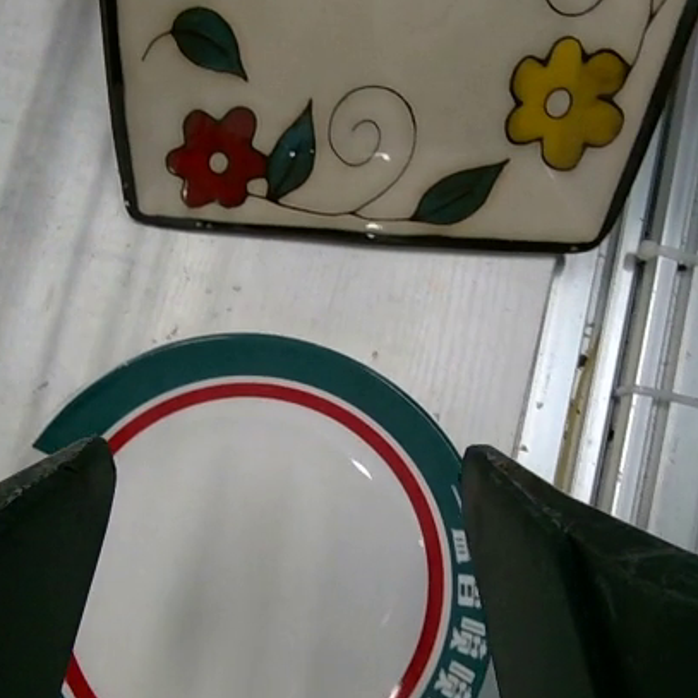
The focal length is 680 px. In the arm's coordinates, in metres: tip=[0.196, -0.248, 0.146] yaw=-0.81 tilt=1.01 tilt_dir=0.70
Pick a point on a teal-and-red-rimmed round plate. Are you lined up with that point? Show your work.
Teal-and-red-rimmed round plate: at (271, 583)
Where the gripper would land if lowered vertically: (267, 461)
Offset right in the picture ~ 0.002 m
Offset up in the picture ~ -0.050 m
Picture right, in the arm's axes = (cos(yaw), sin(yaw)) = (cos(-0.81), sin(-0.81)) = (0.689, -0.724)
Picture up, in the arm's axes = (-sin(yaw), cos(yaw)) = (0.724, 0.689)
Move = offset right * picture right + offset up * picture up = 0.002 * (0.689, -0.724) + (-0.050) * (0.724, 0.689) = (-0.035, -0.036) m
Goal = tip + move = (0.196, -0.248) + (-0.035, -0.036) = (0.161, -0.284) m
Distance to move = sqrt((-0.035)**2 + (-0.036)**2) = 0.050 m
Lined up (within 0.02 m)? 0.050 >= 0.02, so no
